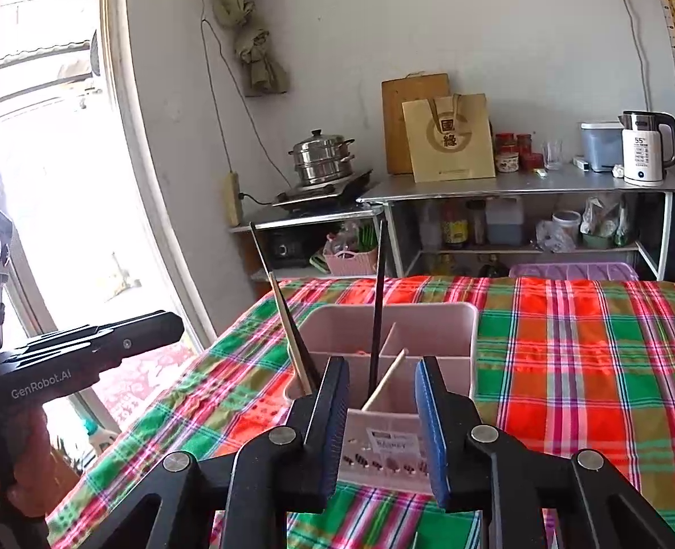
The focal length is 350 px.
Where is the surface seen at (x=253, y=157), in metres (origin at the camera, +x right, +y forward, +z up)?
(-0.421, 1.636, 0.570)

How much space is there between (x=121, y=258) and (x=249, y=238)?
270.3 cm

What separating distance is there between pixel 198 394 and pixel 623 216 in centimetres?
151.0

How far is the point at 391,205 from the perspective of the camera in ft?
4.068

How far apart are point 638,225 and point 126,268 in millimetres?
4379

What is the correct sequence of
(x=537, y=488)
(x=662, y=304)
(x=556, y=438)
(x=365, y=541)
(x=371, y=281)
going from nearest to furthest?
1. (x=537, y=488)
2. (x=365, y=541)
3. (x=556, y=438)
4. (x=662, y=304)
5. (x=371, y=281)

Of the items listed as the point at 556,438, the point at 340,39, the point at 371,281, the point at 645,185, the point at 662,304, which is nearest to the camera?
the point at 556,438

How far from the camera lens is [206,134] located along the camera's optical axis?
138.5 cm

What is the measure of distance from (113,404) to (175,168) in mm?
1307

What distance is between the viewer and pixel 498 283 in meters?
0.539

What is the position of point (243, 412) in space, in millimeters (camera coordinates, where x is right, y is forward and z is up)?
(-122, 408, -172)

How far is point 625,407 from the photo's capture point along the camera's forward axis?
248mm

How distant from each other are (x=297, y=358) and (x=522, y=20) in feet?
5.099

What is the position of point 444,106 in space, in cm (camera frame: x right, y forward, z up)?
(37.1, 111.8, 60.8)

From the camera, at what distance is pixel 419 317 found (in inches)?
11.48

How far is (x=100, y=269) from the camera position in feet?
10.614

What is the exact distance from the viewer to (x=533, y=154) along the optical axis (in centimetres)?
121.1

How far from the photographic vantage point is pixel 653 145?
26.83 inches

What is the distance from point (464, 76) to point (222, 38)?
114.7 centimetres

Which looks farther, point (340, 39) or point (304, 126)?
point (304, 126)

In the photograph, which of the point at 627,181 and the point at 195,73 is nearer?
the point at 627,181

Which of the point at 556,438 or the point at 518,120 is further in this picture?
the point at 518,120

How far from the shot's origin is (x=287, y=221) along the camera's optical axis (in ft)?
4.527
